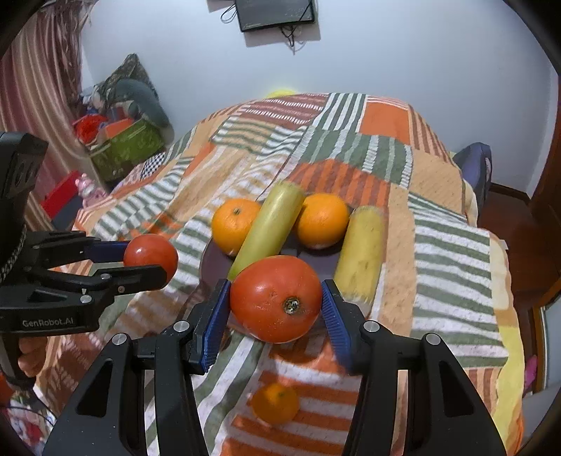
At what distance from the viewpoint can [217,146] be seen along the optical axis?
415 mm

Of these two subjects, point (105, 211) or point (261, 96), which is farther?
point (261, 96)

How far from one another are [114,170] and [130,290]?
1.574 meters

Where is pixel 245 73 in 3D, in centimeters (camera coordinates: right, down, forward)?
(-16.8, -93.4, 101.2)

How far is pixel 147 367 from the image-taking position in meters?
0.060

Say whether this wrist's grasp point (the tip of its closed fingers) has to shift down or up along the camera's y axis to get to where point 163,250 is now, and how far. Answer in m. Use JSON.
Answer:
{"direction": "up", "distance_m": 0.023}

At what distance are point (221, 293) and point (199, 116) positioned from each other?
5.016ft

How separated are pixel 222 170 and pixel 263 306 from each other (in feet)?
1.069

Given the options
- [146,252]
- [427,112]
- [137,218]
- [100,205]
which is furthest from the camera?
[427,112]

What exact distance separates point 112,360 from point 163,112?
1663 millimetres

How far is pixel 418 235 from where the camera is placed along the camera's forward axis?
214 millimetres

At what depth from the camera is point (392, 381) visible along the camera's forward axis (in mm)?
46

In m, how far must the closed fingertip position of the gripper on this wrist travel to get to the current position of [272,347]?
0.072

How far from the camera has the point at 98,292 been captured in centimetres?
8.9

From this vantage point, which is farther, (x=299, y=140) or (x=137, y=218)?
(x=299, y=140)

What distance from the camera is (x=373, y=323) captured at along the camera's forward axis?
7.5 cm

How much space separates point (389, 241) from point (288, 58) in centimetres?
117.6

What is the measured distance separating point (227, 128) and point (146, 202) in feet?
0.780

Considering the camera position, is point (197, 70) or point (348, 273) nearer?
point (348, 273)

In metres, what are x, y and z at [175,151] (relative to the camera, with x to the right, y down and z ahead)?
(-0.270, -0.223, 0.523)

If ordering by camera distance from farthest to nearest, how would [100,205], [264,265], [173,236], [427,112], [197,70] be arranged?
[197,70] > [427,112] > [100,205] > [173,236] > [264,265]

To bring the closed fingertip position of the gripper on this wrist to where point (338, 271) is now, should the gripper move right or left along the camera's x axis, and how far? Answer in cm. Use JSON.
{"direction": "right", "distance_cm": 4.9}

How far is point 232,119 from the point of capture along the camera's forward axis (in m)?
0.453

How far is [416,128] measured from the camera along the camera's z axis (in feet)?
1.254

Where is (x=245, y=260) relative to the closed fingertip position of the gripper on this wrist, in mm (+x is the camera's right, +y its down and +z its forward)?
(-27, -11, 63)

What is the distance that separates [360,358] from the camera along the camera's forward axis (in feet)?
0.202

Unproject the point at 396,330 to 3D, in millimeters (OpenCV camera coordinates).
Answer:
(106, 84, 152)
